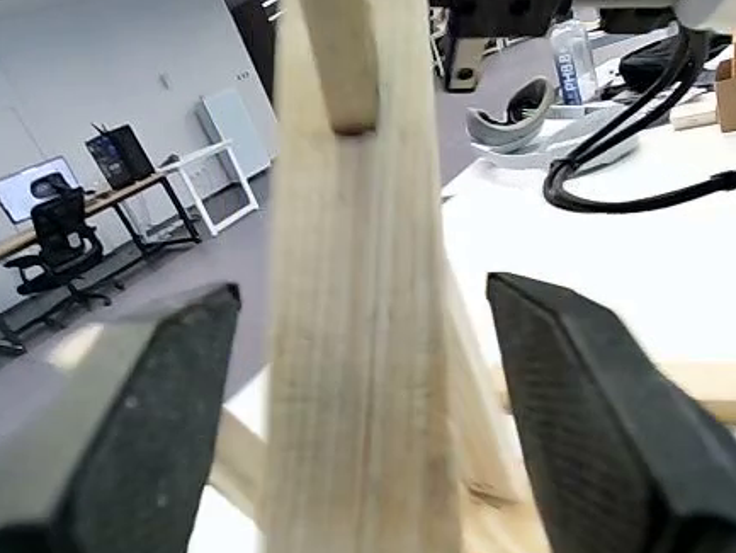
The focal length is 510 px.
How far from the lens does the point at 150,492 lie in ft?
0.195

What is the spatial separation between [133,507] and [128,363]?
16 millimetres

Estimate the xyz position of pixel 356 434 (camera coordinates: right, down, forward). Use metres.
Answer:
(-0.002, 0.030, 0.097)

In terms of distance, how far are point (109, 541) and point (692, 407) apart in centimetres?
6.5

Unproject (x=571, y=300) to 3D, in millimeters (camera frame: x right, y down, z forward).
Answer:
(30, 3, 79)

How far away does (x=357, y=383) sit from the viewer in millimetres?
100

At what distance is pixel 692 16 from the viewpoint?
19.1 centimetres

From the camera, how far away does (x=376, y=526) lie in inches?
3.63

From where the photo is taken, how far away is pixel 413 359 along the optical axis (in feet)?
0.330

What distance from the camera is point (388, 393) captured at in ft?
0.325

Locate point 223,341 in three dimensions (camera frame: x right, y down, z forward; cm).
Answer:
(-2.4, 1.1, 8.5)

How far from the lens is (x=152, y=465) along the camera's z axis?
0.060m

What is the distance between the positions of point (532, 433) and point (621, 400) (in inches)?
0.85

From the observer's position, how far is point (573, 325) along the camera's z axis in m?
0.073

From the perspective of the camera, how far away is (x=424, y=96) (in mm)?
119
